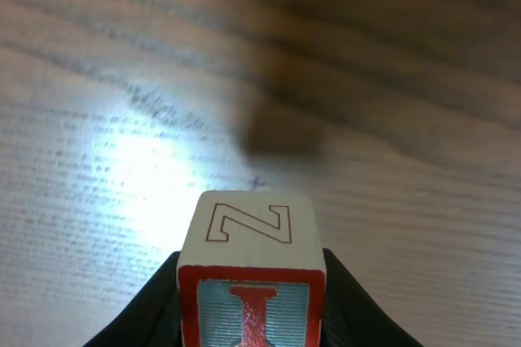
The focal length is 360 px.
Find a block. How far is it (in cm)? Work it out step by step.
Position in the image: (251, 266)
Endpoints: (177, 269), (325, 269)
Apparent size = 325 - 177 = 148 px
True size ≈ 3.1 cm
Depth = focal length × true size / apparent size = 360 × 3.1 / 148 = 7.5 cm
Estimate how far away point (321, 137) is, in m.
0.12
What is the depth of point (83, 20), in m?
0.11
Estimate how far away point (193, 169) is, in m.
0.13
